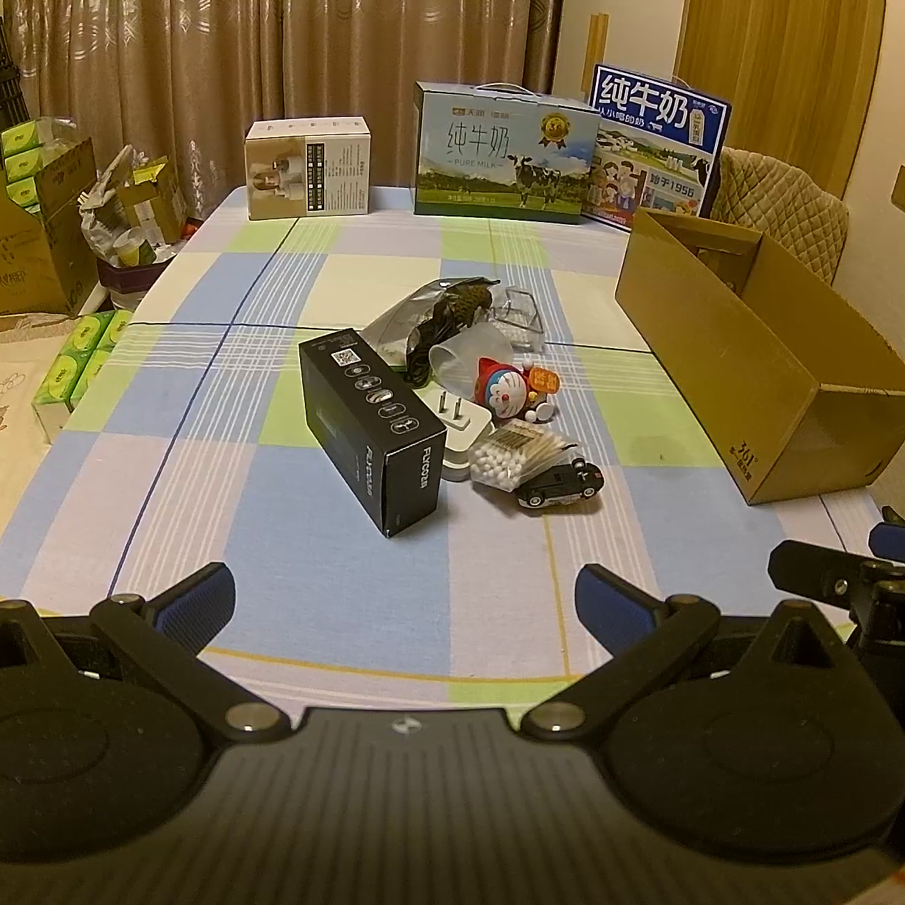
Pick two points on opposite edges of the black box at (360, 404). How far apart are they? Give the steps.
Physical size ≈ 14.3 cm
Opposite edges: (315, 339), (434, 508)
Apparent size = sqrt((434 - 315)^2 + (508 - 339)^2) = 207 px
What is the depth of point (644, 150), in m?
0.666
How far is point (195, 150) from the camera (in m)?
1.416
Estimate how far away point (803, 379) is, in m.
0.299
